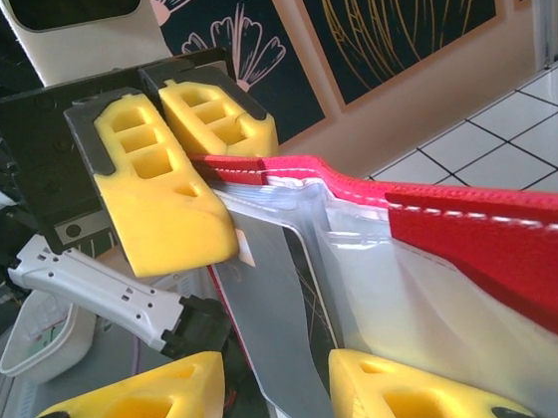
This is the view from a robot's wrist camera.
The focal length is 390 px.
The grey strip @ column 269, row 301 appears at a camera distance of 4.0 in.
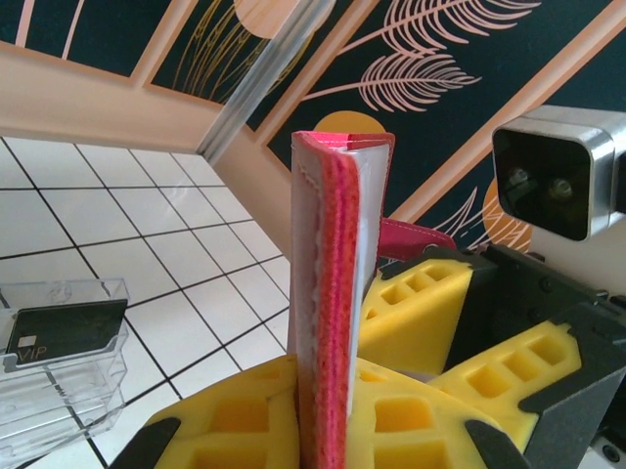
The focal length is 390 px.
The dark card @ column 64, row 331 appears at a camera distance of 12.3 in.
